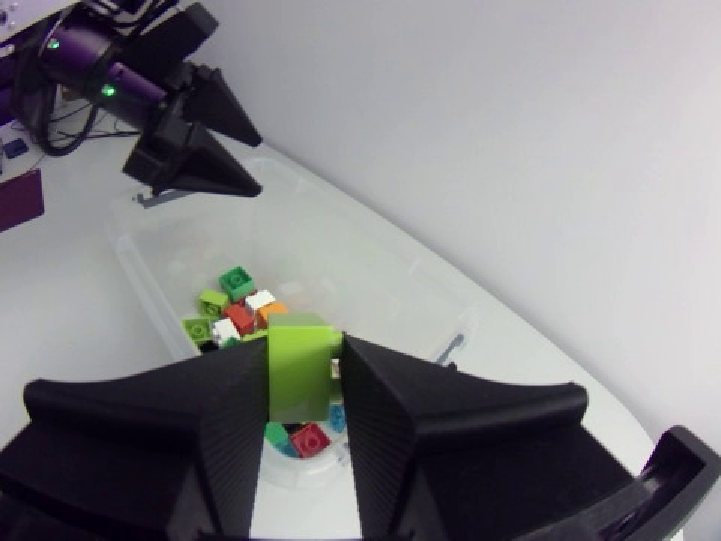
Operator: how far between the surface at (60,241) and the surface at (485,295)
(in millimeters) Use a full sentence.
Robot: The distance from the surface at (60,241) to the surface at (485,295) is 720 millimeters.
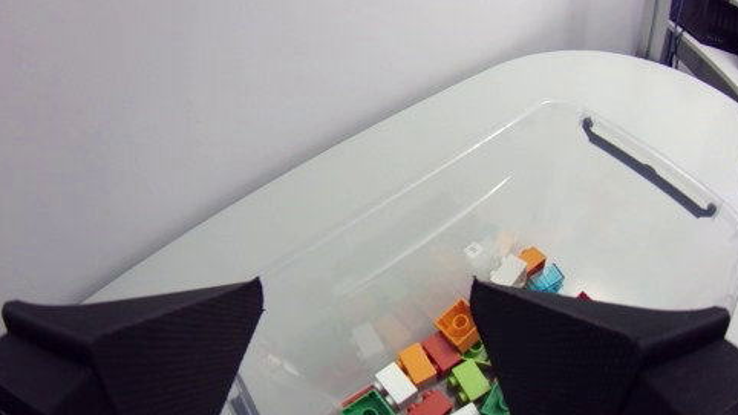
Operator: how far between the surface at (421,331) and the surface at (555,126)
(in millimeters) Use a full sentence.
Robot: The distance from the surface at (421,331) to the surface at (555,126) is 194 millimeters.
